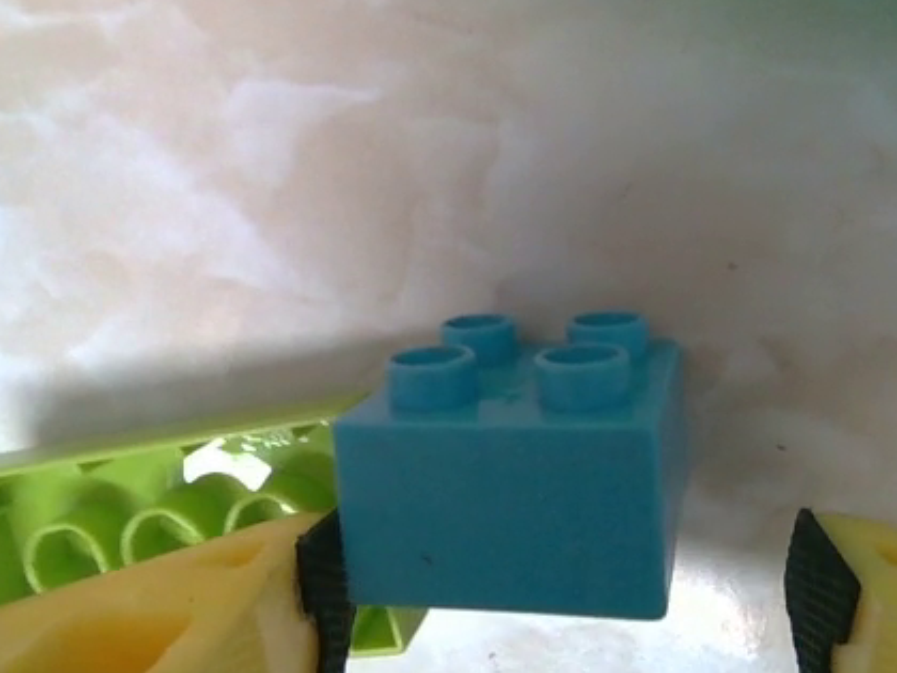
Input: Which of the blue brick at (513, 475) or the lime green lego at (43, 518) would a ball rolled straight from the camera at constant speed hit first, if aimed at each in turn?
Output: the blue brick
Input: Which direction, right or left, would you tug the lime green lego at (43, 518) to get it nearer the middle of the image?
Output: right
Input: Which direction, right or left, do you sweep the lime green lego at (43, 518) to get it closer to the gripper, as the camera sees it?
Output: right
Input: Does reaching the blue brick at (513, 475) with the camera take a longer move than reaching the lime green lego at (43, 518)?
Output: no
